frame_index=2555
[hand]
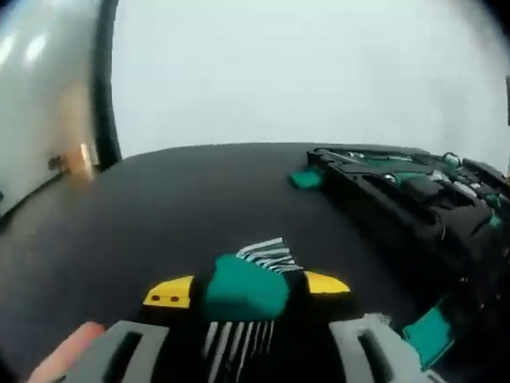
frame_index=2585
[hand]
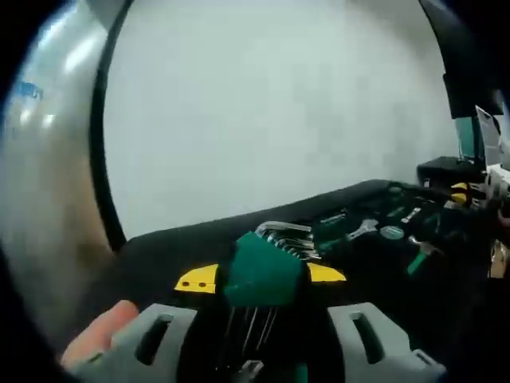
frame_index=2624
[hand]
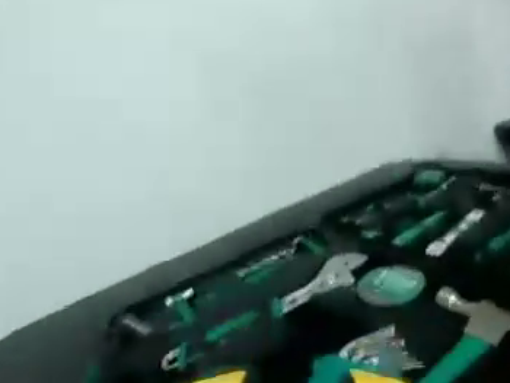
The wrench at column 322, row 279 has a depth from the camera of 26 centimeters.
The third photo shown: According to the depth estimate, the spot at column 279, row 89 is 64 centimeters from the camera.
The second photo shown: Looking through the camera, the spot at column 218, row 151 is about 55 centimeters away.
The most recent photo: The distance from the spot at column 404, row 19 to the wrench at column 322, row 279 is 89 centimeters.
